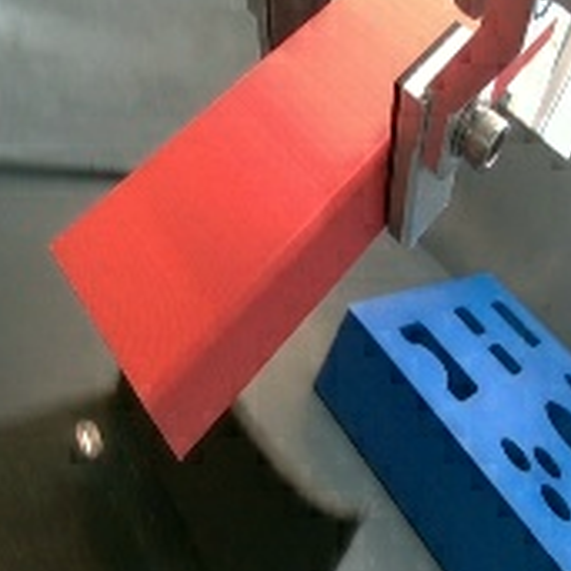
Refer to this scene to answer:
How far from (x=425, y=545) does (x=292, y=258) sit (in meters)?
0.221

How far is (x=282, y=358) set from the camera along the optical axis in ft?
1.111

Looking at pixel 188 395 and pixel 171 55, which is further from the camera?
pixel 171 55

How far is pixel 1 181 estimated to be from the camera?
32.6cm

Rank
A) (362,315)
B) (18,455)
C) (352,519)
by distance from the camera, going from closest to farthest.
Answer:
(352,519), (18,455), (362,315)

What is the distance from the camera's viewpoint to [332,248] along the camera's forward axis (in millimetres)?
120

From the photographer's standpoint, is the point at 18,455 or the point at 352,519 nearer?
the point at 352,519

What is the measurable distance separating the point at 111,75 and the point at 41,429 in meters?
0.232

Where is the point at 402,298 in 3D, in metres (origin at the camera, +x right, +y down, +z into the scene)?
(0.080, 0.007, 0.350)

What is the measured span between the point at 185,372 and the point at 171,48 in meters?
0.372

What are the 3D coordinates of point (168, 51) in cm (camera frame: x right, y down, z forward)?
(-9.5, -14.4, 42.6)

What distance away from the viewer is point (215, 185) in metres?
0.114

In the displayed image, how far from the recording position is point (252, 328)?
110 mm

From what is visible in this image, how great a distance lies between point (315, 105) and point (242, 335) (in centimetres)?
4.4

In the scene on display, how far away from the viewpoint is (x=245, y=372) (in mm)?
118

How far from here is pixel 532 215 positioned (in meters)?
0.529

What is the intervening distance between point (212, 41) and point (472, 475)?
349mm

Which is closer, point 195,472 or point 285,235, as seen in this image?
point 285,235

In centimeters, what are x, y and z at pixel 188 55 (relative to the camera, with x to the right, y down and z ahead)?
(-8.2, -14.7, 44.2)

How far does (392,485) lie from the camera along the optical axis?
0.973ft

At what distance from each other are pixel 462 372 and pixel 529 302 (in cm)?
24.8

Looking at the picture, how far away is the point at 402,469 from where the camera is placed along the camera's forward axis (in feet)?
0.956

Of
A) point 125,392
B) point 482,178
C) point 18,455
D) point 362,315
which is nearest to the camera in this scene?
point 18,455
